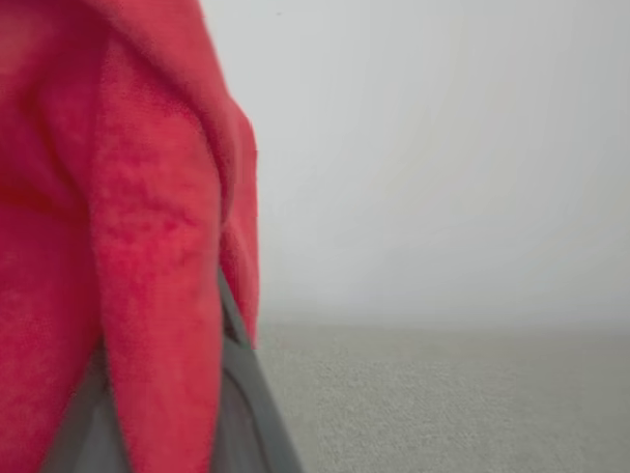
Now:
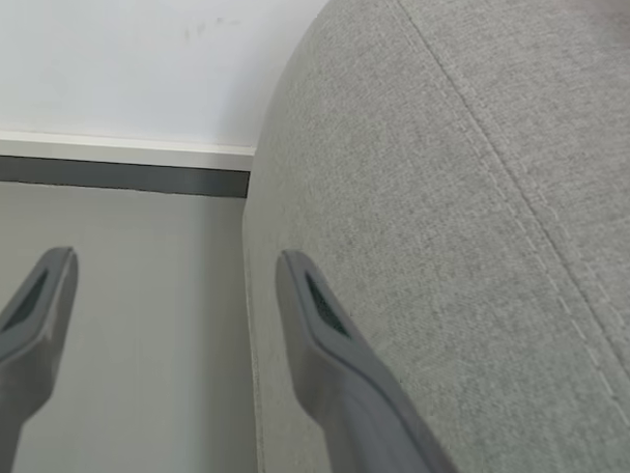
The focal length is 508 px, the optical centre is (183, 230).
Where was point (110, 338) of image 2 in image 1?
out of view
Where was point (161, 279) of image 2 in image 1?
out of view
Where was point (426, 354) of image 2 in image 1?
out of view
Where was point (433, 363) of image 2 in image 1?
out of view
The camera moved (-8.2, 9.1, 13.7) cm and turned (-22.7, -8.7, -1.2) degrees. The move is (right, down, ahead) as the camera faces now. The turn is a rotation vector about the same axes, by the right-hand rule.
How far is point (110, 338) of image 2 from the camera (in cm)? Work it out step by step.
In image 1: out of view, so can't triangulate
Depth by eye ≈ 46.3 cm
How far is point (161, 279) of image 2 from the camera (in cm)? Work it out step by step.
In image 1: out of view, so can't triangulate
Depth by eye ≈ 51.2 cm
